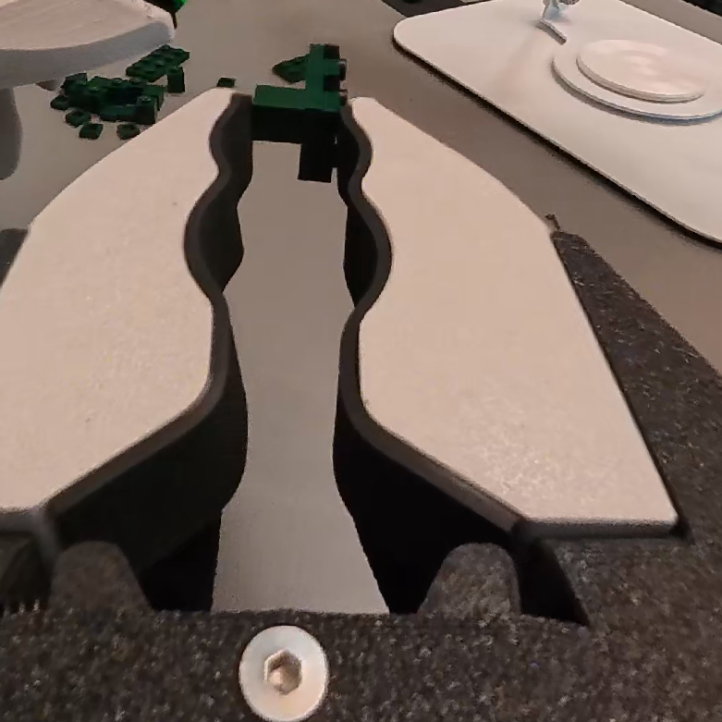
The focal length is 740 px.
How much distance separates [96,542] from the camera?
0.226 feet

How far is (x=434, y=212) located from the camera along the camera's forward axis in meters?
0.097

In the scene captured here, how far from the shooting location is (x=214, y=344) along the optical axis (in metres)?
0.079

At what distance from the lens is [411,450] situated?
74 millimetres

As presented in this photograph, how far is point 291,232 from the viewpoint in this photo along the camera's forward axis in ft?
0.878

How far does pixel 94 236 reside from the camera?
3.51 inches

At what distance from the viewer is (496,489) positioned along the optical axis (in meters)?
0.072

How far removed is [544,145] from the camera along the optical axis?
326 millimetres

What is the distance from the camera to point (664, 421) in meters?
0.078

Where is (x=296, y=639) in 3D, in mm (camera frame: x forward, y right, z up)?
(58, -5, -18)
